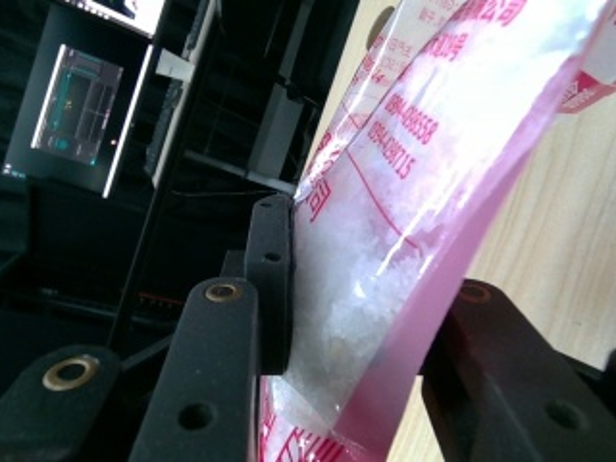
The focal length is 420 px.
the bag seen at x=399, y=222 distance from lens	0.07 m
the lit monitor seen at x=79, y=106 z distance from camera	1.52 m
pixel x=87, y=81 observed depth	1.52 m
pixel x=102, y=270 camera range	1.83 m
